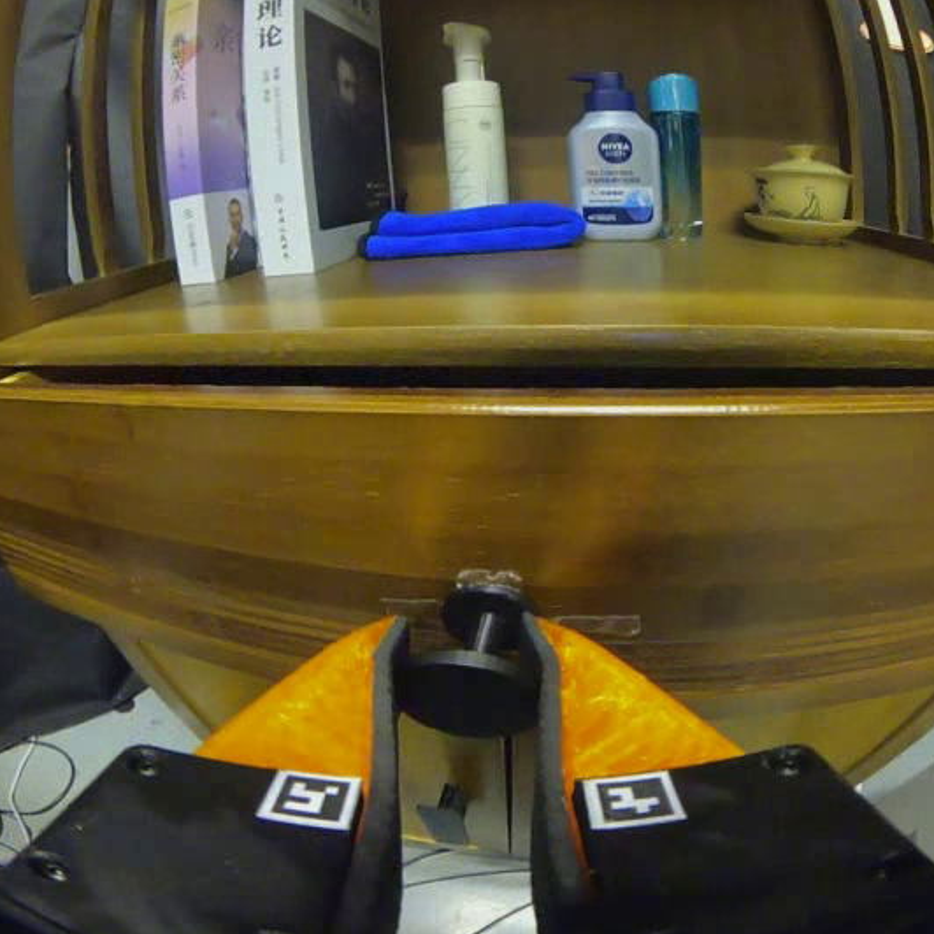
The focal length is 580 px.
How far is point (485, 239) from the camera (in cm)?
33.3
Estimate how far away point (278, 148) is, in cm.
28.6
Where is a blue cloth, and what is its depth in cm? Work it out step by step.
Location: (499, 229)
Edges: (366, 237), (583, 221)
Span in the image = sqrt((583 - 366)**2 + (237 - 221)**2) = 218 px
Real span ~ 13.3 cm
Depth = focal length * real span / span in the image = 580 * 13.3 / 218 = 35.4 cm
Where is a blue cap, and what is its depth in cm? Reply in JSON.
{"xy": [669, 88], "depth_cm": 32.9}
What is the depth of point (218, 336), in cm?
18.8
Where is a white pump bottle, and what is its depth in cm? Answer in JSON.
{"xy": [467, 97], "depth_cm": 35.5}
